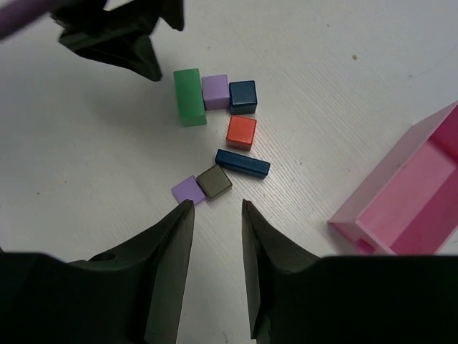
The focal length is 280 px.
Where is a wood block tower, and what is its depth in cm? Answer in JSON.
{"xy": [242, 130], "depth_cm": 31.0}
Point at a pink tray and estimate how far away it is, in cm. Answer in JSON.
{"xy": [422, 208], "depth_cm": 32.5}
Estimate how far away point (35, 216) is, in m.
0.33
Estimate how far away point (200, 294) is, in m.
0.31
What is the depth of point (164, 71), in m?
0.35
